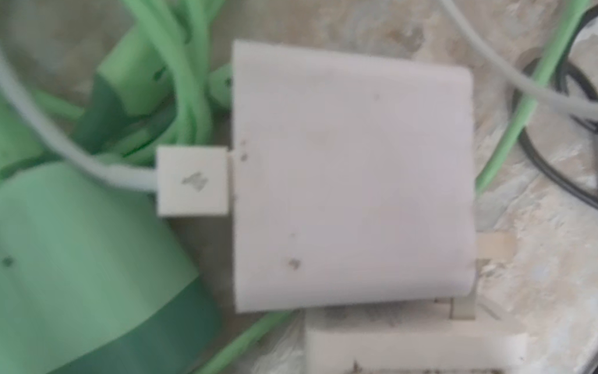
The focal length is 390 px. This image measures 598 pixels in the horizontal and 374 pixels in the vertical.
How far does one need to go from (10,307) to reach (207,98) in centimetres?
5.4

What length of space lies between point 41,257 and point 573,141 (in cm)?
12.9

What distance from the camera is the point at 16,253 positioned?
84mm

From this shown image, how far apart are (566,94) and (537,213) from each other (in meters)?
0.033

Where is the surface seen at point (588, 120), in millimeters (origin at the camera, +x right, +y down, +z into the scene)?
(84, -18, 100)

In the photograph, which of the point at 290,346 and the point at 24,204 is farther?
the point at 290,346

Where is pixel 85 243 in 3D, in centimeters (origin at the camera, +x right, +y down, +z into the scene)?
(-3.8, 1.0, 8.3)

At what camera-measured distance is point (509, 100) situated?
0.333 feet

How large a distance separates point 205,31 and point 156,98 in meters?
0.018

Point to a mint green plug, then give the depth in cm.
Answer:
(52,277), 8.2 cm

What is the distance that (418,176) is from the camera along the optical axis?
0.074 meters

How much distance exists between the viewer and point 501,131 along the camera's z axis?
0.335 ft

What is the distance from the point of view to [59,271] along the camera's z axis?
0.270 ft

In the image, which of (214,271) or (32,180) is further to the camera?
(214,271)

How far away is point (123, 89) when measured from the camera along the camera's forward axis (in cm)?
9.6

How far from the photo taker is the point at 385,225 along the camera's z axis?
72mm

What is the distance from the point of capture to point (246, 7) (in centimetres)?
10.4
